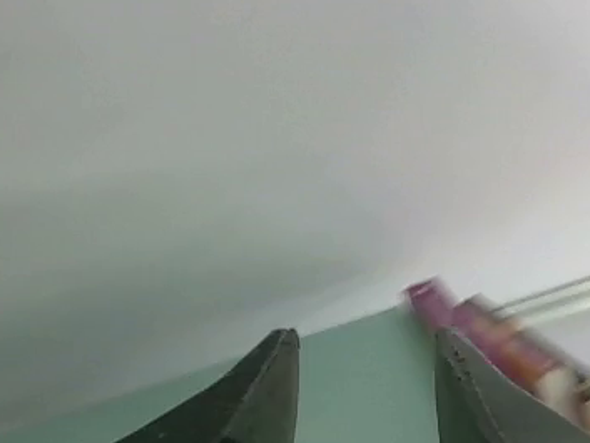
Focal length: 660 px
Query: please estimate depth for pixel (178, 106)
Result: 24.1 cm
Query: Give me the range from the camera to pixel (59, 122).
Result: 23.4 cm
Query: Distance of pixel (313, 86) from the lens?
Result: 24.9 cm
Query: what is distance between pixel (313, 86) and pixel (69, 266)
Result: 15.7 cm
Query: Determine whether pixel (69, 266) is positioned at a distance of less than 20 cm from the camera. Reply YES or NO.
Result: NO
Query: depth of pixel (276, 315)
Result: 44.0 cm
